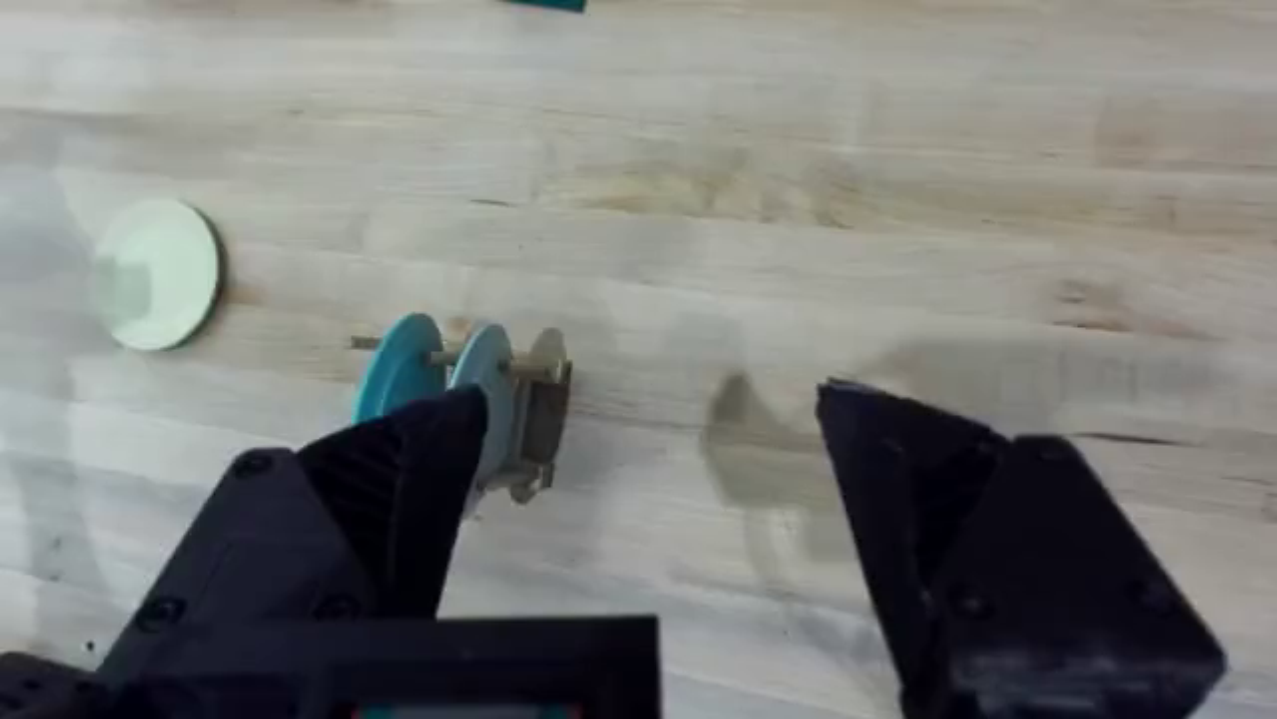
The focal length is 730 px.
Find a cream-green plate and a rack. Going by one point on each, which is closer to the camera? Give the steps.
Cream-green plate: at (154, 270), depth ≈ 55.8 cm
Rack: at (539, 408), depth ≈ 47.7 cm
Compare the depths: 47.7 < 55.8
Answer: rack
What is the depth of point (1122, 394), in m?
0.397
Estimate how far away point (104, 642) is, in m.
0.546
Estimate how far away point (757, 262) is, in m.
0.449
